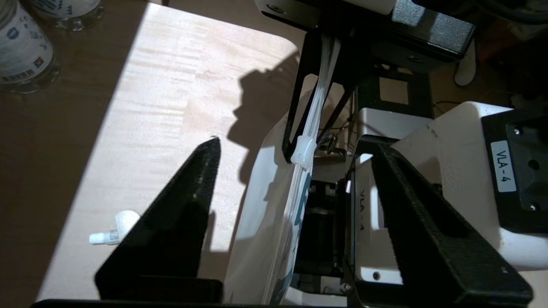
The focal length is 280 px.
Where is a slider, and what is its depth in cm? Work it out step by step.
Position in the image: (302, 149)
Edges: (300, 165), (309, 136)
Apparent size = √((309 − 300)² + (165 − 136)²) = 30 px
True size ≈ 1.2 cm
Distance from the camera = focal length × true size / apparent size = 280 × 1.2 / 30 = 11.2 cm
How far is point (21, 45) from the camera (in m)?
0.233
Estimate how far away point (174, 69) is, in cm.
32.2
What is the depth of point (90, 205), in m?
0.259
